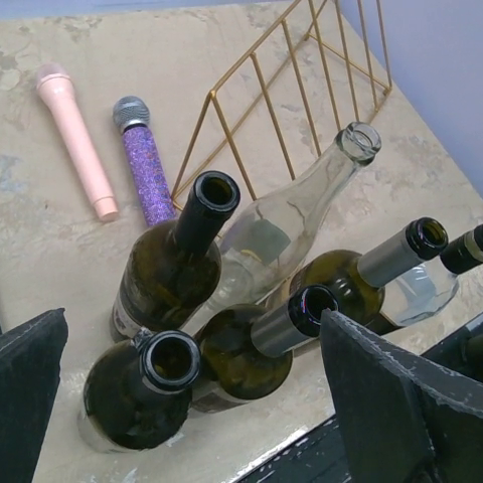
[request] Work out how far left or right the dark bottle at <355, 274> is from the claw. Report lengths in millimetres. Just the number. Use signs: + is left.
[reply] -122
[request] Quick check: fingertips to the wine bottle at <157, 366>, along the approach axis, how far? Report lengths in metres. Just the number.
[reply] 0.013
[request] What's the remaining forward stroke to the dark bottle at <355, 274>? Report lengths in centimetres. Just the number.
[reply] 13.6
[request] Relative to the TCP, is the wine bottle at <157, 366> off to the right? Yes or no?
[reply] No
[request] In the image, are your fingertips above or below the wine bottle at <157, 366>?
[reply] Above
